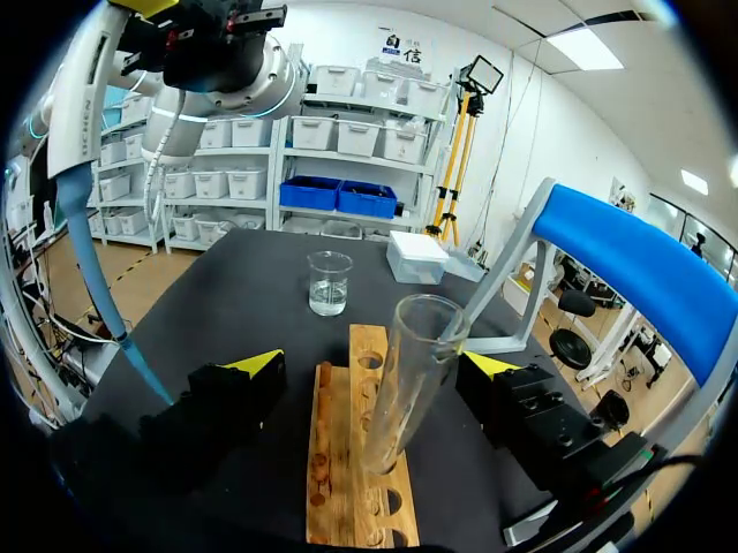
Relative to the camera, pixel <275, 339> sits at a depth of 30.3 centimetres.
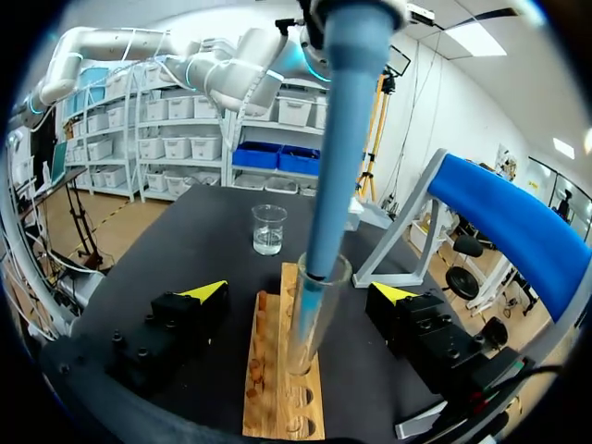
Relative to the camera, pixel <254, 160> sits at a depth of 164.7 centimetres.
